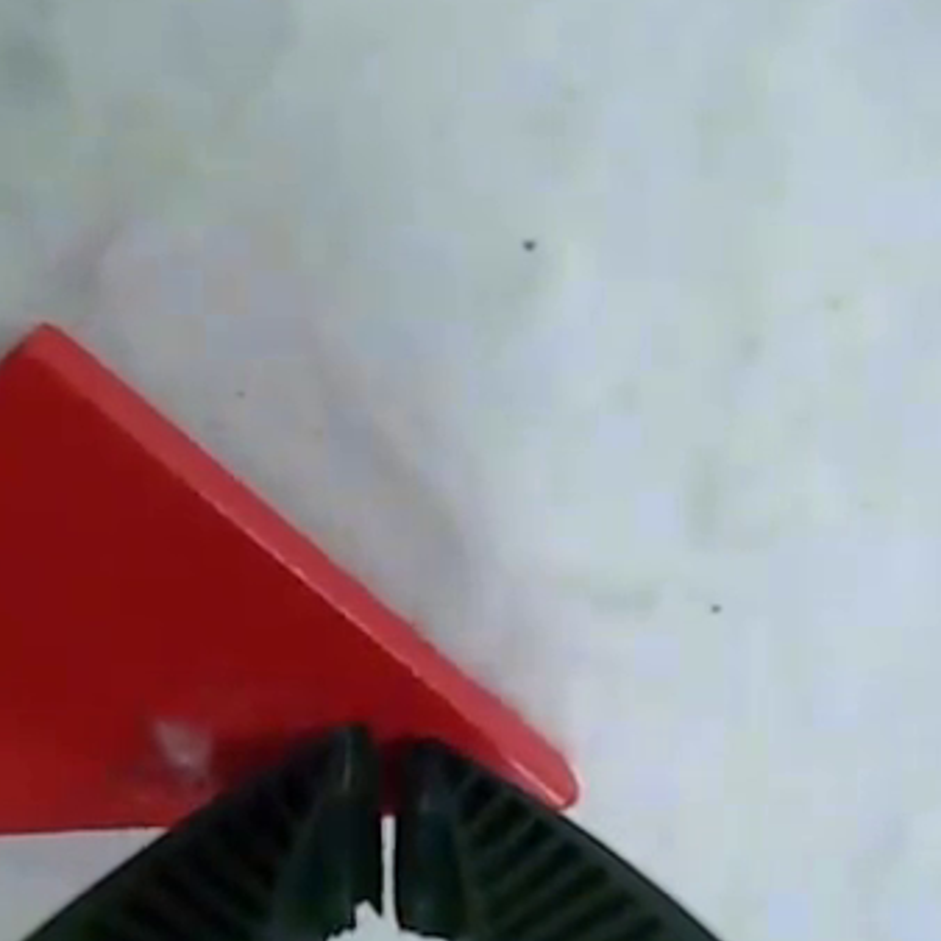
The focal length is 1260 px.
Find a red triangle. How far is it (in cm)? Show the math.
Position in the image: (73, 630)
Edge pixels: (70, 342), (94, 829)
Apparent size = √((94 - 70)² + (829 - 342)²) = 488 px
Real size ≈ 4.9 cm
Depth = focal length · real size / apparent size = 1260 · 4.9 / 488 = 12.7 cm
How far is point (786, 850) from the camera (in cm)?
13.5
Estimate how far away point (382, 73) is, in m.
0.111
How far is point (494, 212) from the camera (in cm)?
11.5
